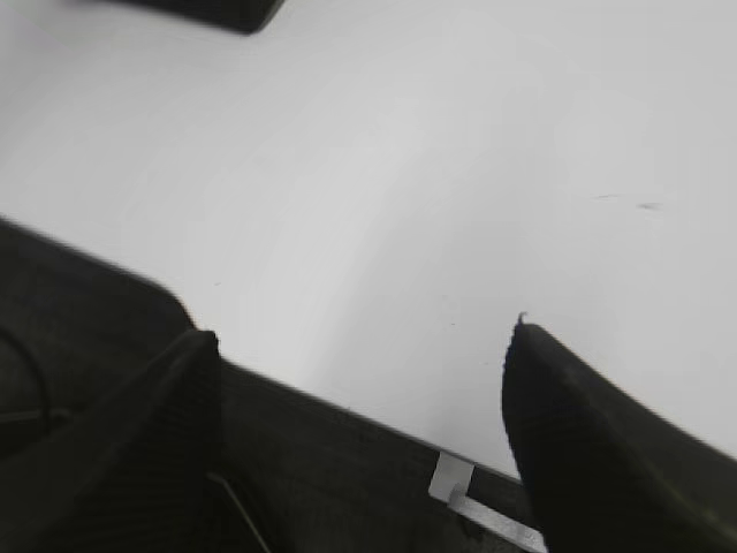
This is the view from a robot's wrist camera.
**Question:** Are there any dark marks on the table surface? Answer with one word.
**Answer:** Yes

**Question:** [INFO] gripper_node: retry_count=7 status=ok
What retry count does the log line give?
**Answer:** The log line gives a retry count of 7.

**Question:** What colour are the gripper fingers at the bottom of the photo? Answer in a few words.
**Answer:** Black or very dark grey

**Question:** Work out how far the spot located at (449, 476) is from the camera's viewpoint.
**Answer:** ~36.0in

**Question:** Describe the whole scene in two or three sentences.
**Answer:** A mostly bare, pale tabletop with a few small dark marks fills much of the view, with two dark gripper fingers reaching in from below. Part of a dark object shows at the top left. Beyond the table's edge is a dark area with a light metal-looking piece near the bottom.

